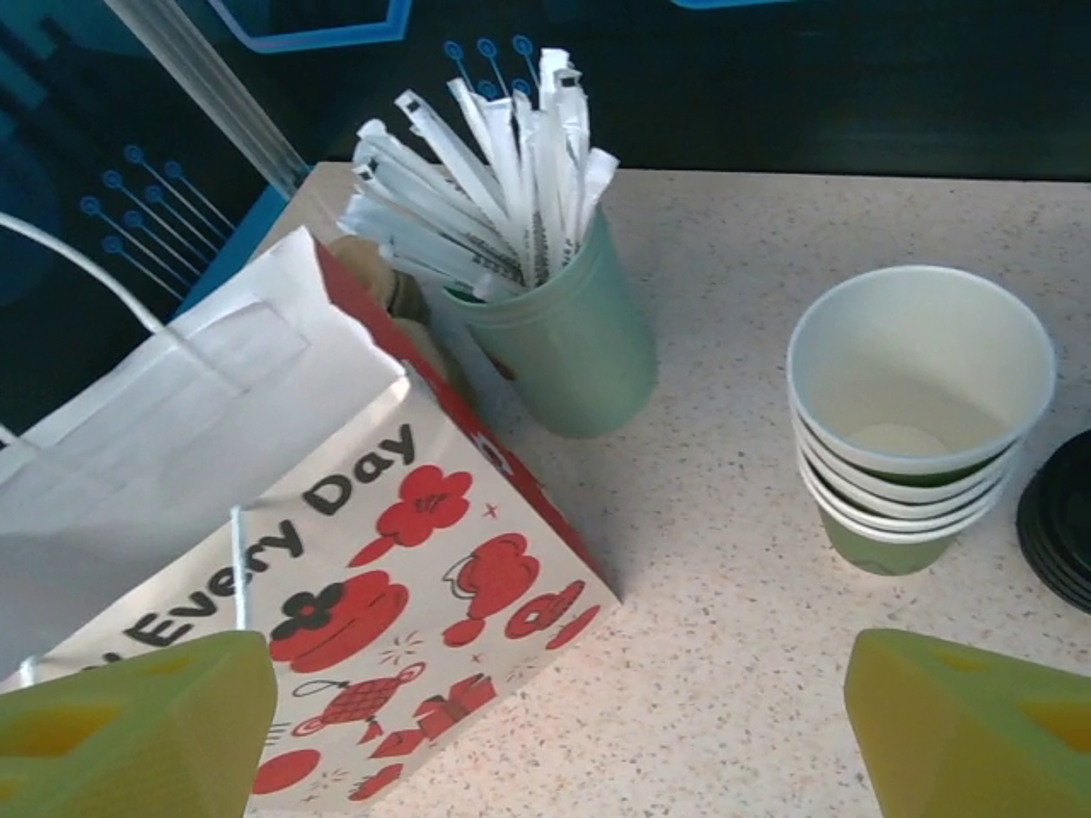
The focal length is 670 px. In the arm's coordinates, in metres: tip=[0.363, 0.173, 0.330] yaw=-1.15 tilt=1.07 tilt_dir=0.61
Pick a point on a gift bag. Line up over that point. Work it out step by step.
Gift bag: pixel (411, 570)
Spot straight below the gripper: (758, 794)
Error right in the image ≈ -0.110 m
Error up in the image ≈ 0.075 m
Image right, in the arm's axes = (cos(yaw), sin(yaw)) = (cos(-1.15), sin(-1.15)) = (0.408, -0.913)
Image up, in the arm's axes = (-sin(yaw), cos(yaw)) = (0.913, 0.408)
Move = error right · image right + error up · image up = -0.110 · (0.408, -0.913) + 0.075 · (0.913, 0.408) = (0.024, 0.131) m
Goal = tip + move = (0.363, 0.173) + (0.024, 0.131) = (0.387, 0.304) m
Distance to move = √(0.024² + 0.131²) = 0.133 m
Lined up to begin with (within 0.02 m)? 0.133 ≥ 0.02, so no
